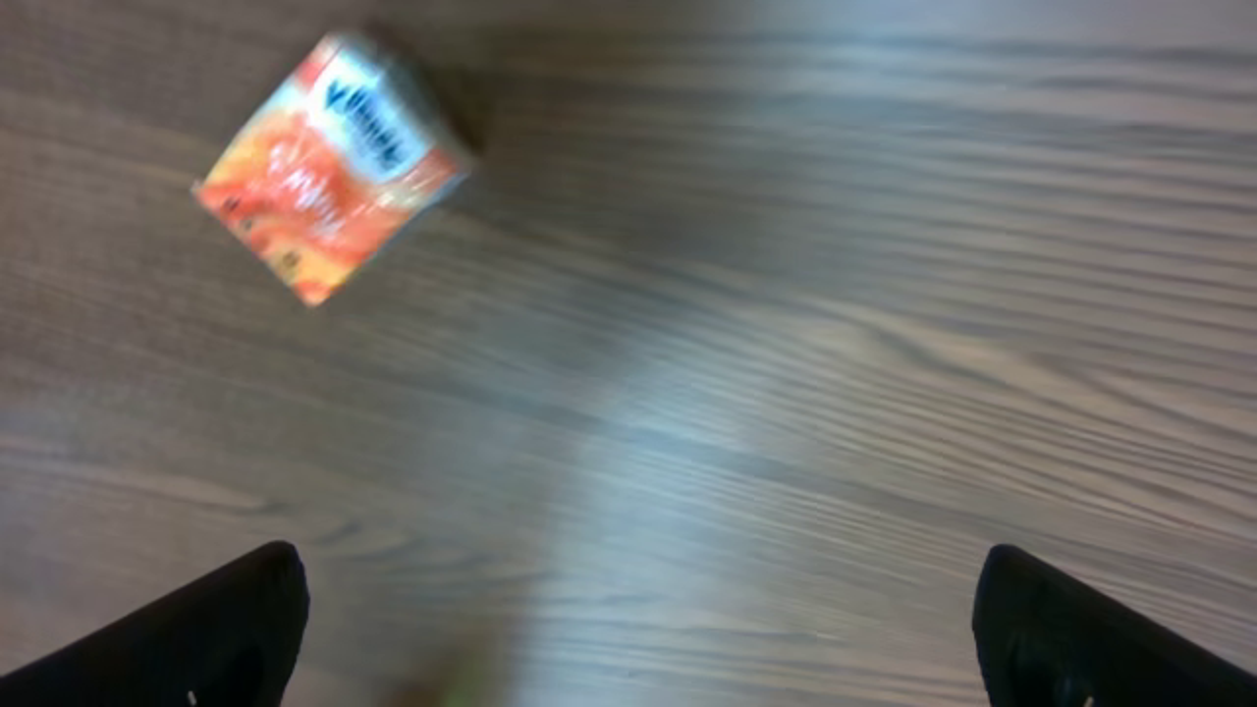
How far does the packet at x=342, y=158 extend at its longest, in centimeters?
Around 7.6 centimeters.

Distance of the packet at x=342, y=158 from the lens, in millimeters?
Around 193 millimeters.

